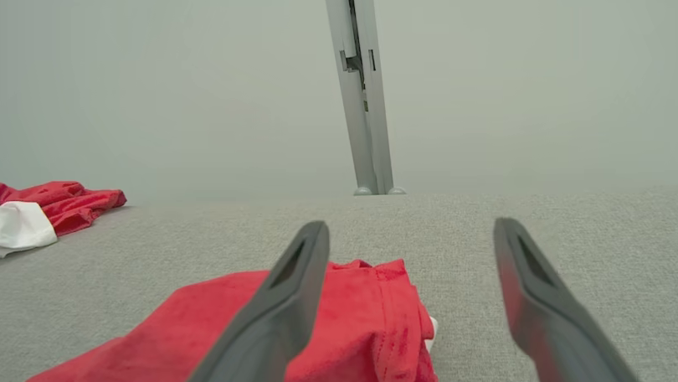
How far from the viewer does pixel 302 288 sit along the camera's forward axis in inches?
3.41

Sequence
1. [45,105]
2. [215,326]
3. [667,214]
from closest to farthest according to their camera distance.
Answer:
[215,326]
[667,214]
[45,105]

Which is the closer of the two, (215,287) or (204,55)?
(215,287)

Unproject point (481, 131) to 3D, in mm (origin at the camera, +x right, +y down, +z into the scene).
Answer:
(256, -106, 717)

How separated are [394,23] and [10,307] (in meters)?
0.61

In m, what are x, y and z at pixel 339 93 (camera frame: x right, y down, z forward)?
(0.003, -0.178, 0.767)

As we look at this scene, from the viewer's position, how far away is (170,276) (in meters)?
0.39

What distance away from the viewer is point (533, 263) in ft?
0.29

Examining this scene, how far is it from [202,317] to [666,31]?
29.43 inches

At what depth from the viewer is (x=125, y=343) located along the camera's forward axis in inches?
7.83

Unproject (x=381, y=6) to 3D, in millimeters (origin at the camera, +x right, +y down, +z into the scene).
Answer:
(70, -301, 675)

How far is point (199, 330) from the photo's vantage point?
0.20m

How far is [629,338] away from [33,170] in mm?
1173

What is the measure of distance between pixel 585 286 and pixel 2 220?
586 mm

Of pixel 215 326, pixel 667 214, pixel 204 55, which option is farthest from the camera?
pixel 204 55

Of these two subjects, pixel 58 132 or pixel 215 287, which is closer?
pixel 215 287

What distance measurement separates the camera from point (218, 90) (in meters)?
0.82

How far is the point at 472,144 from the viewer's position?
731 millimetres

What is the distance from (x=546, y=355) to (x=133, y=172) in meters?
1.00

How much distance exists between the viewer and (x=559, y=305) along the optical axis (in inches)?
2.93

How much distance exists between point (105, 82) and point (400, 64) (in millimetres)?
584

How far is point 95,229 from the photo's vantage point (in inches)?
20.80
